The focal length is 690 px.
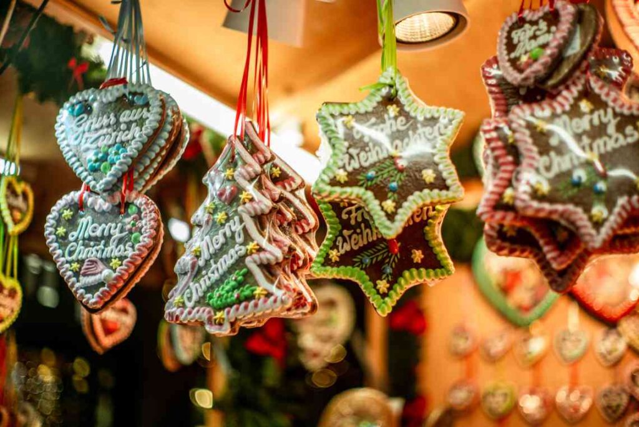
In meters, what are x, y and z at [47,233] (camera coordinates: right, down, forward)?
(-0.55, 0.04, 1.41)

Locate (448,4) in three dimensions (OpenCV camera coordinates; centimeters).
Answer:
(31, -49, 164)

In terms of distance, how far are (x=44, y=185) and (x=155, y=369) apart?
1.02 meters

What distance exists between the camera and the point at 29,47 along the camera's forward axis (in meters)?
2.12

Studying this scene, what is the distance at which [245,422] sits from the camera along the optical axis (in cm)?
309

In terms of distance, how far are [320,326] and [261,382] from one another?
0.52m

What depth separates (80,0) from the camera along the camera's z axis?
198cm

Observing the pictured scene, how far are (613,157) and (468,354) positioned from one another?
2657 mm

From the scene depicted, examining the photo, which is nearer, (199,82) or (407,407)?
(199,82)

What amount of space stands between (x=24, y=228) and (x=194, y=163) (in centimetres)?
93

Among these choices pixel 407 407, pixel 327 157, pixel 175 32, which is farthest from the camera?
pixel 407 407

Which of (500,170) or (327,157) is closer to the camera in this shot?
(500,170)

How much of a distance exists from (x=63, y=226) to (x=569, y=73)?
994 mm

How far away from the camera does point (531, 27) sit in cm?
112

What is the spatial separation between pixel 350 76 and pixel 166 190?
969mm

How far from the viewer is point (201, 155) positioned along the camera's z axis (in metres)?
2.95

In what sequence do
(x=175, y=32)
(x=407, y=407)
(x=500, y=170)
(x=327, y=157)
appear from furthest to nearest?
(x=407, y=407) > (x=175, y=32) > (x=327, y=157) > (x=500, y=170)

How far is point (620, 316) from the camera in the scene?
10.3 feet

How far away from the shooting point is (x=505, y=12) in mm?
2256

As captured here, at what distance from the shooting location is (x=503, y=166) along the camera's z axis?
3.37 ft

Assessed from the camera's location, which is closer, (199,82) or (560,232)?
(560,232)

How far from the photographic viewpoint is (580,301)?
3197 millimetres

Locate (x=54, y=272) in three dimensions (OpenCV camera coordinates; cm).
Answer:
(-96, 21, 251)
